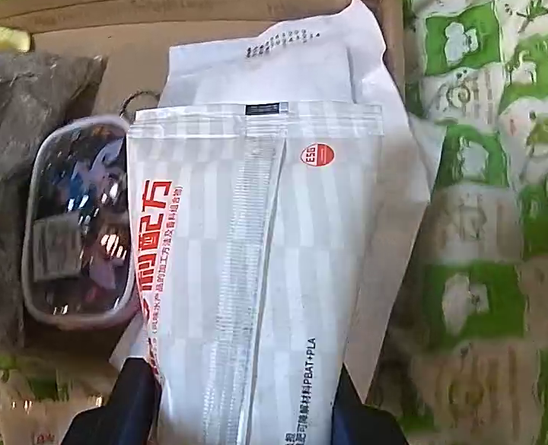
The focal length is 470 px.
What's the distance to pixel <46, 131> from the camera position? 8.6 in
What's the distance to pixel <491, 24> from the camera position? 8.4 in
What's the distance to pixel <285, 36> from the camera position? 9.2 in
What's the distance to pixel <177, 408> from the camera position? 3.8 in
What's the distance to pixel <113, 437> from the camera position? 3.1 in
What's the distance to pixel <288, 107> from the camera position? 5.0 in
